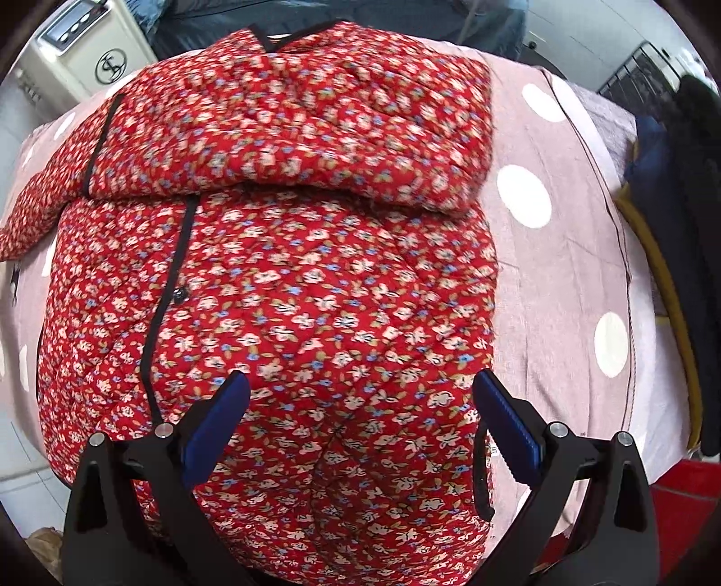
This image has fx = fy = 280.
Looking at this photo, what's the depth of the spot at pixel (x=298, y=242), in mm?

Depth: 191 millimeters.

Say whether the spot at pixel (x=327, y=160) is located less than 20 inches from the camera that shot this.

yes

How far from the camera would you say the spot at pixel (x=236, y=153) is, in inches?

6.6 inches.

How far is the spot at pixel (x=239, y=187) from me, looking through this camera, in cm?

About 20.0 centimeters.

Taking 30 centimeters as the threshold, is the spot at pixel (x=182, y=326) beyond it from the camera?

no

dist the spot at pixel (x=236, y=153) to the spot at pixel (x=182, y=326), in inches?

It comes to 5.1 inches.

